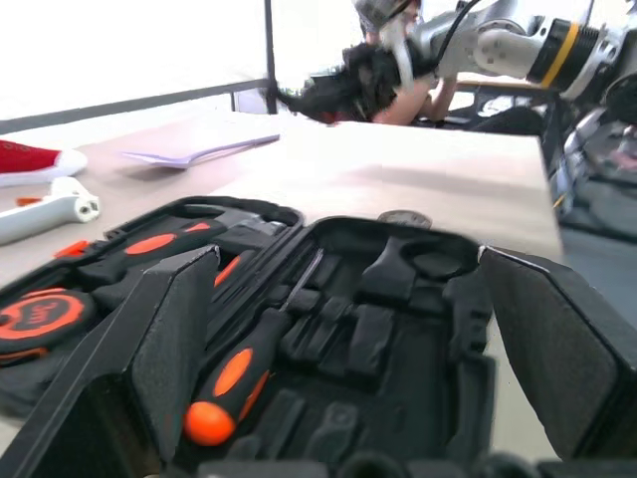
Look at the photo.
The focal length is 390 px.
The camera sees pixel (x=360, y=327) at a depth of 221 millimeters.
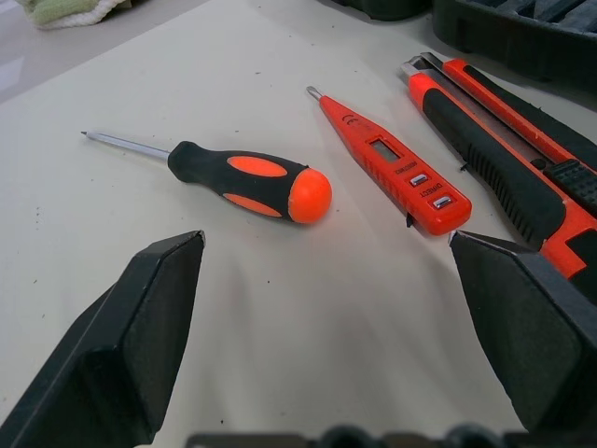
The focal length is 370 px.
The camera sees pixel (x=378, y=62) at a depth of 204 millimeters.
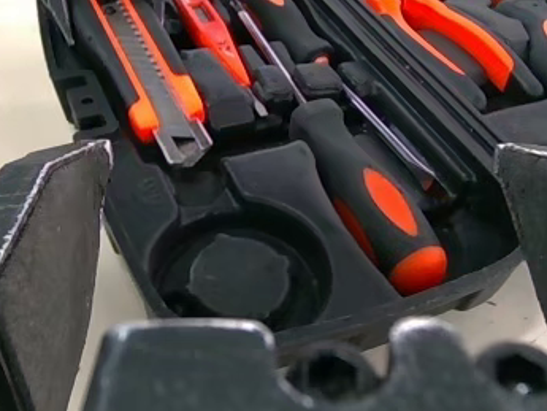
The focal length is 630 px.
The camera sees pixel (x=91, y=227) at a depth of 92 millimeters.
